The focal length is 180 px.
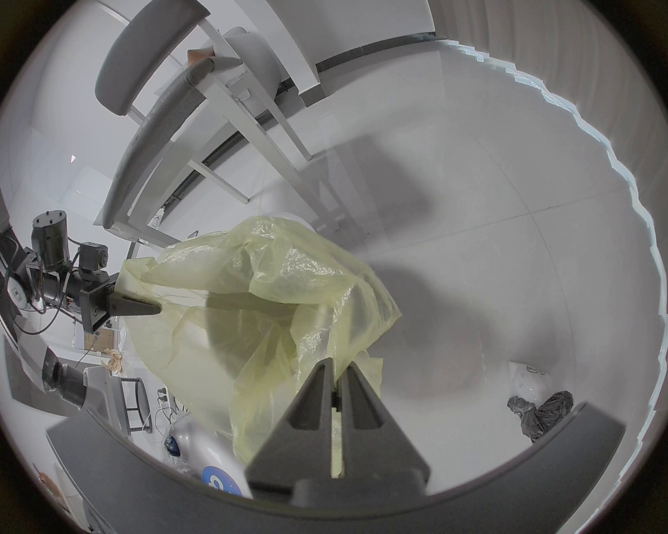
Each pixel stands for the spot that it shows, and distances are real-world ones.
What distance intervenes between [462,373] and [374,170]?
1.828 feet

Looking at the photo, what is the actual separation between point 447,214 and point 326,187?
0.37 metres

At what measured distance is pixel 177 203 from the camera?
1.36 metres

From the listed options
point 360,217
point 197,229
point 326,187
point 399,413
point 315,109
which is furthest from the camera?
point 197,229

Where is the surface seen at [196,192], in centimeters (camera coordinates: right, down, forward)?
(-109.7, -60.0, 116.2)

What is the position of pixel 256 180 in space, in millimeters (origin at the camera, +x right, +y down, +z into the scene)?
(-366, -410, 766)

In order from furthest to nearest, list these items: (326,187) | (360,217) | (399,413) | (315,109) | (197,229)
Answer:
1. (197,229)
2. (315,109)
3. (326,187)
4. (360,217)
5. (399,413)

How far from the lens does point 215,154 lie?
115.1cm

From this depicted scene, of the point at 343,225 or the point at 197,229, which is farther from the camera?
the point at 197,229

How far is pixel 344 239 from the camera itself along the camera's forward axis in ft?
1.53

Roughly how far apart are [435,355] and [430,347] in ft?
0.06

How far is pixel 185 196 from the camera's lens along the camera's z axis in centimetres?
129.4

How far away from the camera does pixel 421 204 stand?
407mm

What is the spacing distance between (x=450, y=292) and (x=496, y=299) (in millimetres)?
99

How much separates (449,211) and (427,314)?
0.800 feet

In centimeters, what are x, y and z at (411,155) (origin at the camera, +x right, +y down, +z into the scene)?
(23.1, -33.1, 46.1)

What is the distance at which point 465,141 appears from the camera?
40.0 centimetres

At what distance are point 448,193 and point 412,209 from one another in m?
0.10

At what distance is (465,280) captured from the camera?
320 mm

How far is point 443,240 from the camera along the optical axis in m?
0.36

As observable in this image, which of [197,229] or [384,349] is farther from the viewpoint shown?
[197,229]

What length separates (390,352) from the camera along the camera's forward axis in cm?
34.1

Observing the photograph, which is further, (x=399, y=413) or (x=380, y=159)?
(x=380, y=159)
